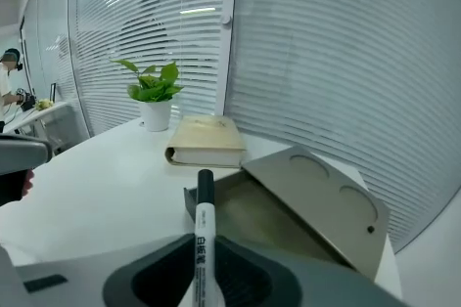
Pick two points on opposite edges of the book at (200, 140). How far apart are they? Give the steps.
Actual span ≈ 15.5 cm
Endpoints: (171, 139), (244, 142)
Span in the image = √((244 − 171)² + (142 − 139)²) = 73 px
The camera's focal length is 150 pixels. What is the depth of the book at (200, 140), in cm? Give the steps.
Depth = focal length × actual span ÷ span in the image = 150 × 15.5 ÷ 73 = 31.8 cm
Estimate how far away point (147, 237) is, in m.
0.175
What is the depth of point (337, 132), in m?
0.355
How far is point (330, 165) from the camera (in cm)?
25.7
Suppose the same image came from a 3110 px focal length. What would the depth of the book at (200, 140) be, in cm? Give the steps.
Depth = focal length × actual span ÷ span in the image = 3110 × 15.5 ÷ 73 = 660.3 cm
